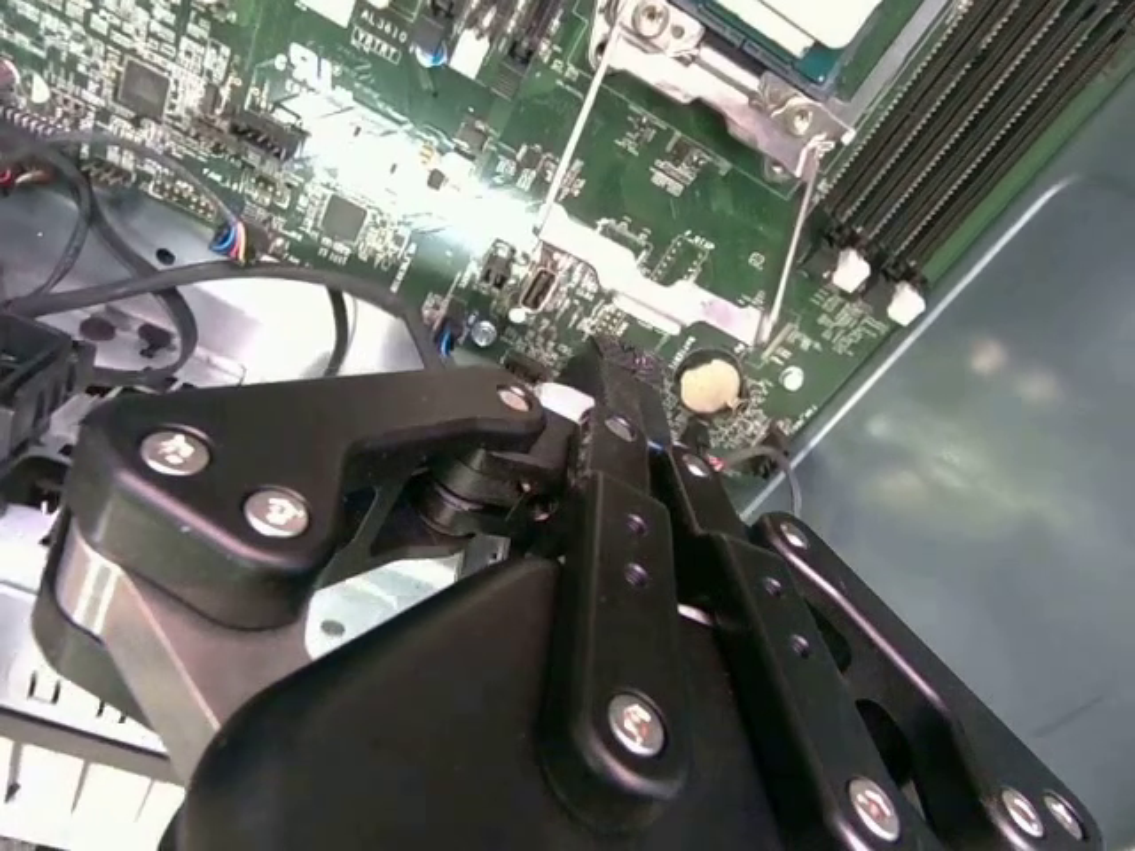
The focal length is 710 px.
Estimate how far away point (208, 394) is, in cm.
7.8
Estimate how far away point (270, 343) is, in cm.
24.2
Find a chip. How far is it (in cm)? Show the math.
Location: (144, 89)
Edges: (137, 113), (149, 67)
Span in pixels = sqrt((149 - 137)**2 + (113 - 67)**2) = 48 px
True span ~ 1.3 cm
Depth = focal length * true span / span in pixels = 710 * 1.3 / 48 = 19.2 cm
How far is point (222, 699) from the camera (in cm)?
6.1
